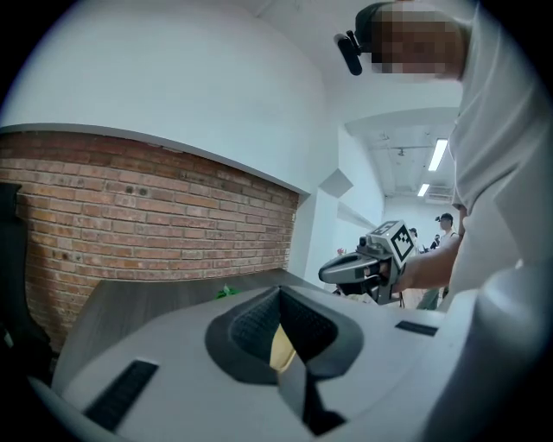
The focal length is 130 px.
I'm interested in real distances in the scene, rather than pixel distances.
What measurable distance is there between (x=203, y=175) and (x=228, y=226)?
325 mm

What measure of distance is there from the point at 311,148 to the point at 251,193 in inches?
25.48

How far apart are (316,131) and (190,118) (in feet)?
3.298

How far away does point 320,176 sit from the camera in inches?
38.39

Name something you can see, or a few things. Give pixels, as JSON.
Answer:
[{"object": "container", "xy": [281, 350]}]

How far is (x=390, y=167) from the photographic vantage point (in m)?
2.711

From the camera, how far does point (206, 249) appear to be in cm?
68.4

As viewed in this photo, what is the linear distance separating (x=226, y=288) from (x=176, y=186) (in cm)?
54.6

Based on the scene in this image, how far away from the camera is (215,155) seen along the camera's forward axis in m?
0.554

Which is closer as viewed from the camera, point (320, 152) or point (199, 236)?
point (199, 236)

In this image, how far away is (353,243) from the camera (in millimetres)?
2397

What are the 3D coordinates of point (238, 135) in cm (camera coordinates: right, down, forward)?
(-19.6, -44.9, 58.7)

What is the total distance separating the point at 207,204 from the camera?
666 millimetres

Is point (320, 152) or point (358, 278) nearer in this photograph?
point (358, 278)

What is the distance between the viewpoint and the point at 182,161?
21.63 inches

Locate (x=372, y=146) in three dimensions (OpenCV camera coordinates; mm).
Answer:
(2073, -1623, 2186)

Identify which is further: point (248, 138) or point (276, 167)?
point (276, 167)

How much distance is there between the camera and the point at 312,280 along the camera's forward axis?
1089 mm
